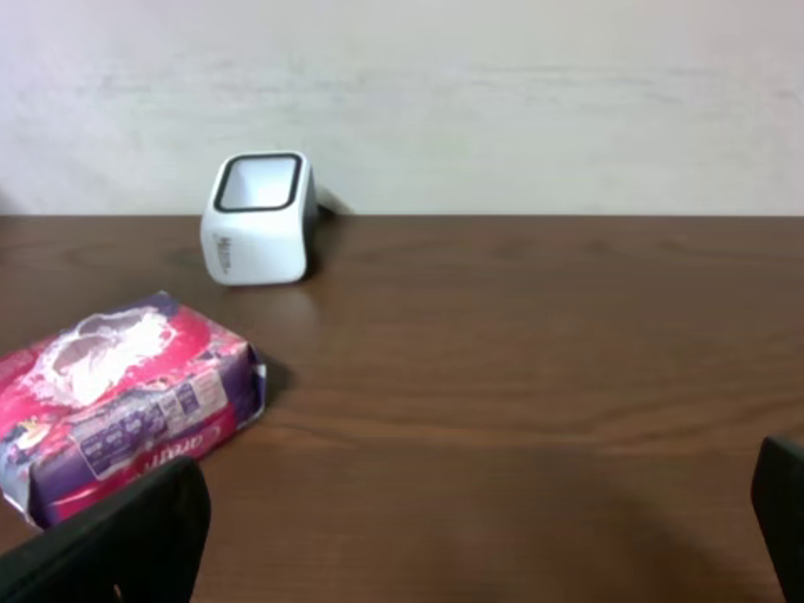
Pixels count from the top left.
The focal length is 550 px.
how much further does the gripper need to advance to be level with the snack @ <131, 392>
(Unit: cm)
16.1 centimetres
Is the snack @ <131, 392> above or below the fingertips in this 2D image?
above
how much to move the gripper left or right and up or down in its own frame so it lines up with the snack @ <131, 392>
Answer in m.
left: 0.175 metres / down: 0.089 metres
